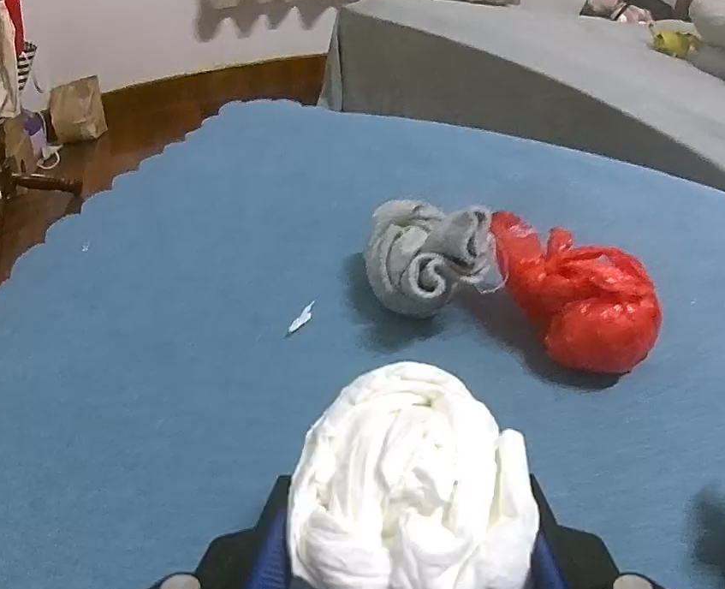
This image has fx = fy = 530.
[INFO] the spot at 346,394 camera range: 112mm
[INFO] measured depth of the spot at 20,364: 209mm
[INFO] lens-to-spot at 231,74 distance: 2155mm
[INFO] the spot at 346,394 / the spot at 20,364 distance: 186mm
[INFO] which farther the spot at 570,199 or the spot at 391,283: The spot at 570,199
[INFO] the spot at 240,327 depth from viewpoint: 228mm
